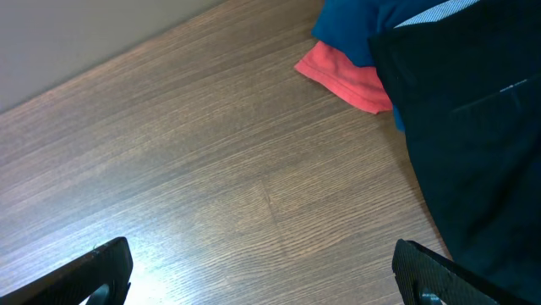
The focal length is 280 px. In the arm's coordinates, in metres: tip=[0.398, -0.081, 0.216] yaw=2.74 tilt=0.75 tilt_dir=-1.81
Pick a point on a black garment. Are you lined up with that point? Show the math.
Black garment: at (459, 63)
Spot straight below the gripper: (298, 243)
Gap right in the image ≈ 0.175 m
Gap up in the image ≈ 0.180 m
Image right, in the arm's axes = (cos(yaw), sin(yaw)) = (cos(2.74), sin(2.74)) = (-0.920, 0.391)
Image up, in the arm's axes = (-sin(yaw), cos(yaw)) = (-0.391, -0.920)
Move = gap right × image right + gap up × image up = 0.175 × (-0.920, 0.391) + 0.180 × (-0.391, -0.920) = (-0.231, -0.097) m
Target = tip + move = (0.398, -0.081) + (-0.231, -0.097) = (0.167, -0.178) m
Distance to move = √((-0.231)² + (-0.097)²) = 0.251 m
Lined up (within 0.02 m)? 0.251 ≥ 0.02, so no
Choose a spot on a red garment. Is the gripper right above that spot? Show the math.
Red garment: at (325, 66)
Spot straight below the gripper: (298, 243)
Gap right in the image ≈ 0.042 m
Gap up in the image ≈ 0.222 m
Image right, in the arm's axes = (cos(yaw), sin(yaw)) = (cos(2.74), sin(2.74)) = (-0.920, 0.391)
Image up, in the arm's axes = (-sin(yaw), cos(yaw)) = (-0.391, -0.920)
Move = gap right × image right + gap up × image up = 0.042 × (-0.920, 0.391) + 0.222 × (-0.391, -0.920) = (-0.125, -0.188) m
Target = tip + move = (0.398, -0.081) + (-0.125, -0.188) = (0.273, -0.269) m
Distance to move = √((-0.125)² + (-0.188)²) = 0.226 m
Lined up (within 0.02 m)? 0.226 ≥ 0.02, so no
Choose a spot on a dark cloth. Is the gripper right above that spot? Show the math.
Dark cloth: at (352, 19)
Spot straight below the gripper: (298, 243)
Gap right in the image ≈ 0.074 m
Gap up in the image ≈ 0.263 m
Image right, in the arm's axes = (cos(yaw), sin(yaw)) = (cos(2.74), sin(2.74)) = (-0.920, 0.391)
Image up, in the arm's axes = (-sin(yaw), cos(yaw)) = (-0.391, -0.920)
Move = gap right × image right + gap up × image up = 0.074 × (-0.920, 0.391) + 0.263 × (-0.391, -0.920) = (-0.171, -0.213) m
Target = tip + move = (0.398, -0.081) + (-0.171, -0.213) = (0.227, -0.294) m
Distance to move = √((-0.171)² + (-0.213)²) = 0.273 m
Lined up (within 0.02 m)? 0.273 ≥ 0.02, so no
